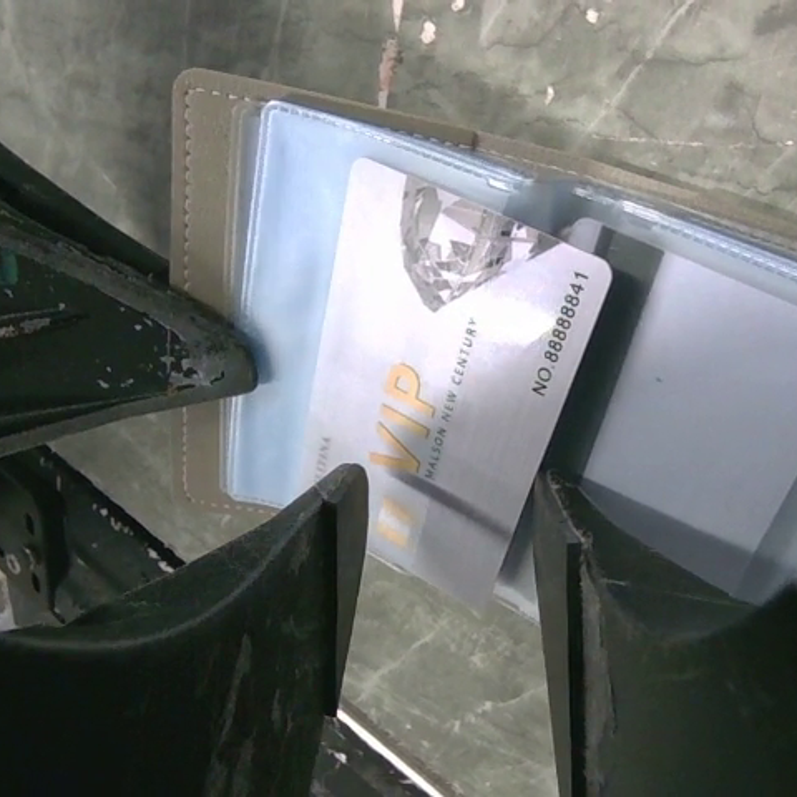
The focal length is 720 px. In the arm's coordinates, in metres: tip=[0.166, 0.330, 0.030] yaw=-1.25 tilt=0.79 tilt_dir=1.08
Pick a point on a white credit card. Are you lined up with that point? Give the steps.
White credit card: pixel (465, 299)
Going straight down, the gripper lands at: (448, 485)
Gap right in the image: about 0.006 m
Gap up in the image: about 0.039 m
Image right, in the arm's axes = (cos(yaw), sin(yaw)) = (cos(-1.25), sin(-1.25)) = (0.315, -0.949)
Image up, in the arm's axes = (-sin(yaw), cos(yaw)) = (0.949, 0.315)
Move = gap right * image right + gap up * image up = 0.006 * (0.315, -0.949) + 0.039 * (0.949, 0.315) = (0.039, 0.007) m
Goal = tip + move = (0.166, 0.330) + (0.039, 0.007) = (0.205, 0.337) m
Length of the move = sqrt(0.039^2 + 0.007^2) = 0.040 m
Lined up (within 0.02 m)? 0.040 >= 0.02, so no
